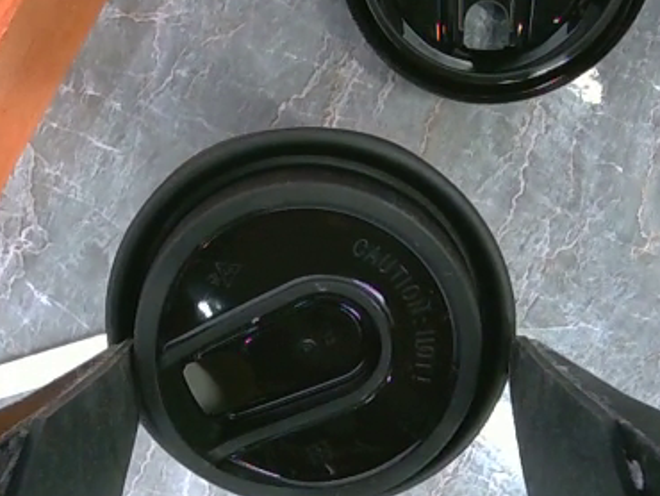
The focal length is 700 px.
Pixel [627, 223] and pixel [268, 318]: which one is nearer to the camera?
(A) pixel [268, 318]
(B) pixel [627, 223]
(A)
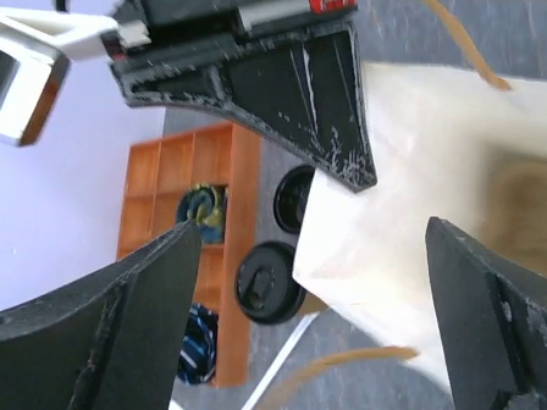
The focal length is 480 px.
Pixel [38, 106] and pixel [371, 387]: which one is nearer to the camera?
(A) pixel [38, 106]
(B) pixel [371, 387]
(A)
